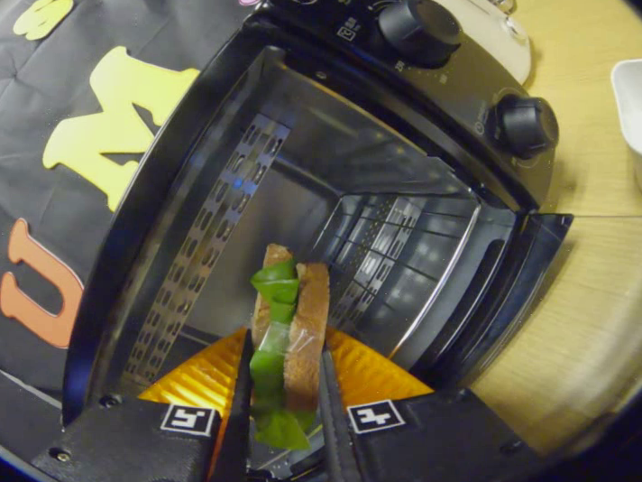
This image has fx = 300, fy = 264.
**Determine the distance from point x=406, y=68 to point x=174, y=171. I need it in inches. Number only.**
3.8

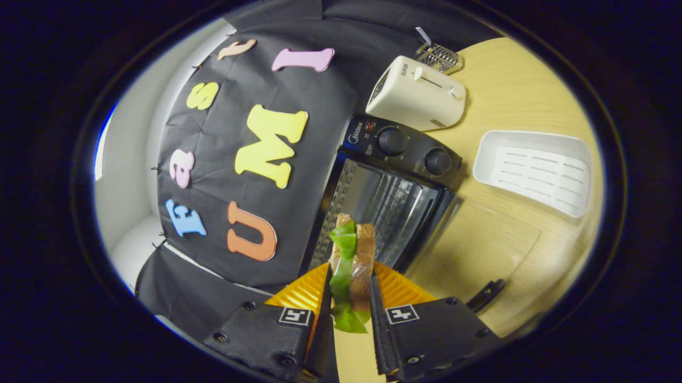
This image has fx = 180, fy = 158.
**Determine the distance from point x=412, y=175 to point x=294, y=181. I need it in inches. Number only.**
22.3

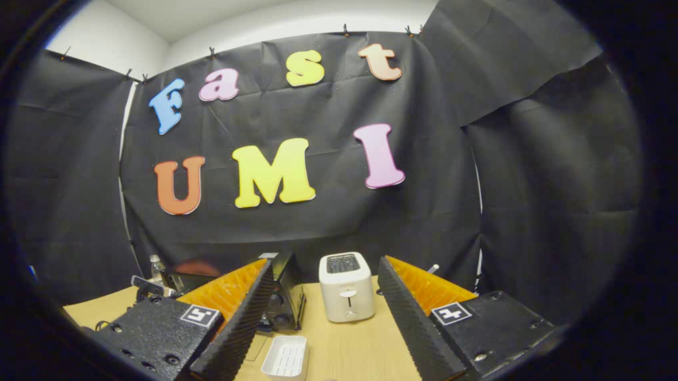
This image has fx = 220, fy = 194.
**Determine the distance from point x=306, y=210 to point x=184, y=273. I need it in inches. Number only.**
22.2

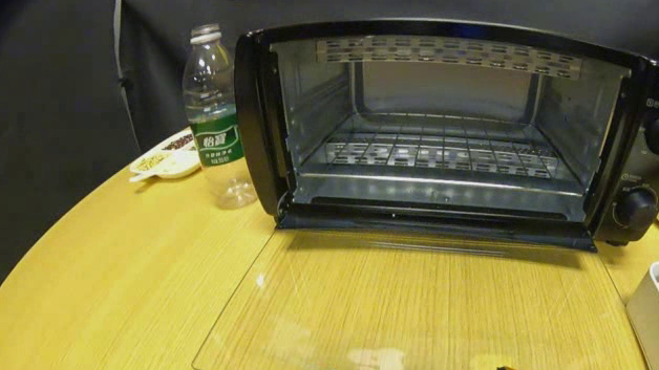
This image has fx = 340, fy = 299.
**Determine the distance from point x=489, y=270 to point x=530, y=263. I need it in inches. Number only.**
1.4

